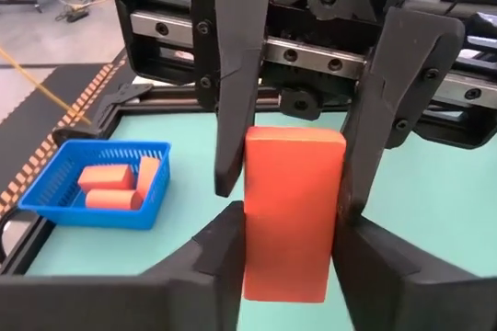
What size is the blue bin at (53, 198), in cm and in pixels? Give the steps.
True span ≈ 15.7 cm
Edge pixels: (36, 179), (167, 186)
Span in pixels = sqrt((167 - 36)^2 + (186 - 179)^2) = 131 px
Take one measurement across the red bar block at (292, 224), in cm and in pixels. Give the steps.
True span ≈ 6.6 cm
Edge pixels: (291, 302), (295, 128)
Span in pixels = sqrt((295 - 291)^2 + (302 - 128)^2) = 174 px
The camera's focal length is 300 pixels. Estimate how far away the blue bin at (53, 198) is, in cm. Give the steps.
Depth = focal length * true span / span in pixels = 300 * 15.7 / 131 = 36.0 cm
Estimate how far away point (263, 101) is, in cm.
51.7
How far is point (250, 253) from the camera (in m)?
0.107
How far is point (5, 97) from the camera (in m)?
2.266
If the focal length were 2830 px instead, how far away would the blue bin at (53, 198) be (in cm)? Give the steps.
Depth = focal length * true span / span in pixels = 2830 * 15.7 / 131 = 339.2 cm
